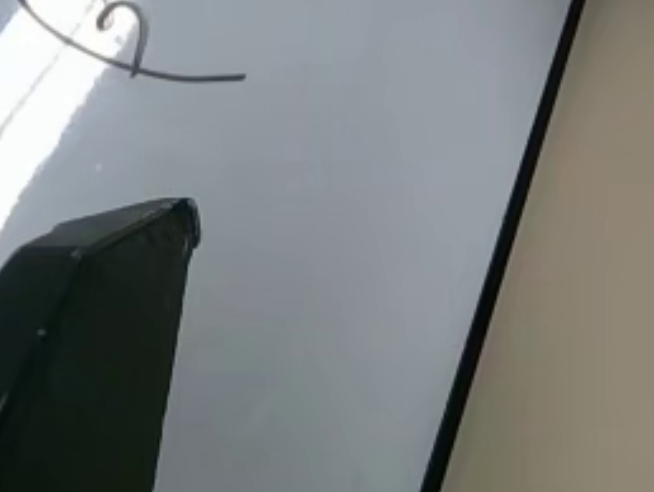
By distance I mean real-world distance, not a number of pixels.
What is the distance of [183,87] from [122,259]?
0.16m

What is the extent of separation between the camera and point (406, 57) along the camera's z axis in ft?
0.90

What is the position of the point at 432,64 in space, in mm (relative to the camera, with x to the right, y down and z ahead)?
(30, -50, 278)

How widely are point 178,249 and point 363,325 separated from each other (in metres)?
0.14

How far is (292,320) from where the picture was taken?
9.17 inches

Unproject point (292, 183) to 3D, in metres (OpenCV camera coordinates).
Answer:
(-0.008, -0.015, 0.245)

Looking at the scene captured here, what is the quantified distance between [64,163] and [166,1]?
0.05 metres

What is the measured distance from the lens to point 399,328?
244mm

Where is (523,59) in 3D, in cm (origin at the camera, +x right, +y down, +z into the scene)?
(5.9, -5.6, 29.5)

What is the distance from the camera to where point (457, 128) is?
0.902 ft

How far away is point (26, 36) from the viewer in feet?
0.75

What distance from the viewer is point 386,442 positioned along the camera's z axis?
0.23 m

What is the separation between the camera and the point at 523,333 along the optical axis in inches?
10.59

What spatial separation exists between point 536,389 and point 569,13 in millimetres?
123

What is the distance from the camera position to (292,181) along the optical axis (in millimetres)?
246

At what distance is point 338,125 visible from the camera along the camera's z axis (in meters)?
0.26
